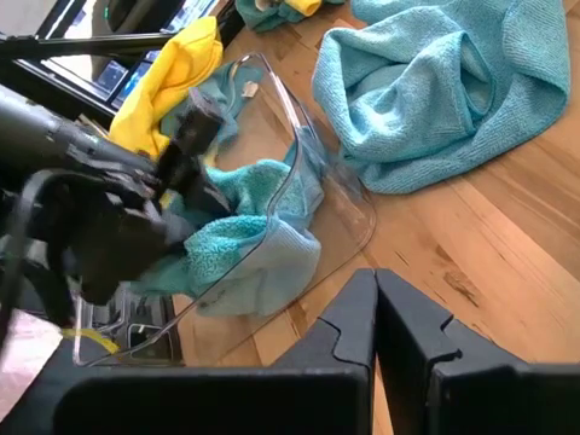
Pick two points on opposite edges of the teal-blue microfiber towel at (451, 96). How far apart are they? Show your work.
True size ~ 19.6 cm
Edges: (314, 96), (567, 96)
Size in pixels = 567 - 314 = 253 px
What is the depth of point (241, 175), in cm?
32.4
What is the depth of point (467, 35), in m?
0.28
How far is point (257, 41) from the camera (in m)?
0.58
